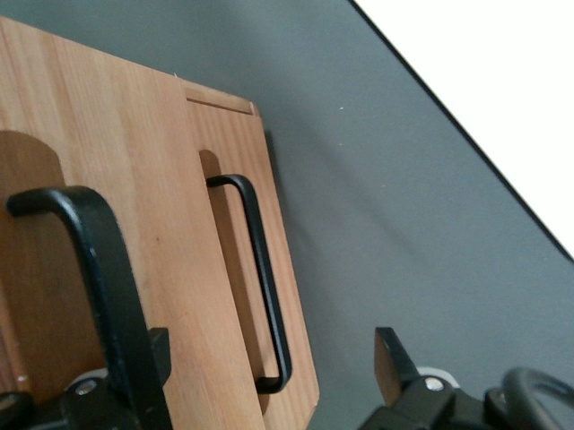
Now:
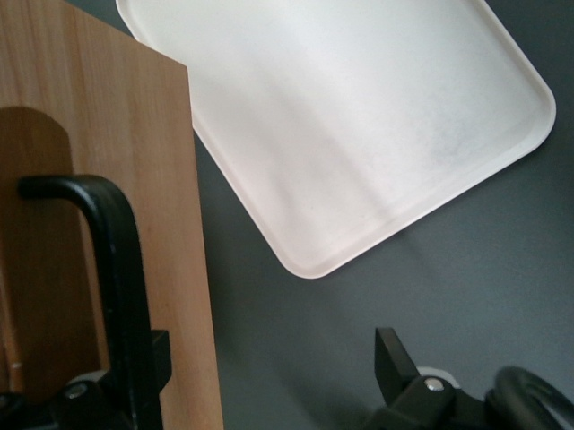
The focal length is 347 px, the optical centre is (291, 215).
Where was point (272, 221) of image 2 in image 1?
[553, 212]
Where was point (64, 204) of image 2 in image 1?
moved
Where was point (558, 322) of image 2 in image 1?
out of view
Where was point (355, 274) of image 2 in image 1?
out of view
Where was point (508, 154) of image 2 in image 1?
out of view
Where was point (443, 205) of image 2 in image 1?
out of view
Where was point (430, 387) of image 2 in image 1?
on the gripper
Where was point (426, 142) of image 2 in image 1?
out of view
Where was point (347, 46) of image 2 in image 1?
out of view
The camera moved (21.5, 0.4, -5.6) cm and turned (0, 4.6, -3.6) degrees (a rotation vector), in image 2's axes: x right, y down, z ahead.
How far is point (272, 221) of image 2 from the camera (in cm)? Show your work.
Same point in image 1: (553, 212)
Lens distortion: small
With the camera's turn undone = (553, 212) rotated by (0, -4.6, 3.6) degrees = (511, 227)
Shift in x = 511 − 272 = 239 px
Pixels from centre = 511 − 291 = 220 px
Depth = (focal length × move right − pixels from centre × move ahead) ÷ shift = (347 × 21.5 − 220 × (-5.6)) ÷ 239 = (7460.5 − (-1232)) ÷ 239 = 8692.5 ÷ 239 = 36.4 cm
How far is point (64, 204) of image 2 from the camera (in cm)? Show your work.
Same point in image 1: it moved, so can't triangulate
Depth by eye ≈ 12.9 cm
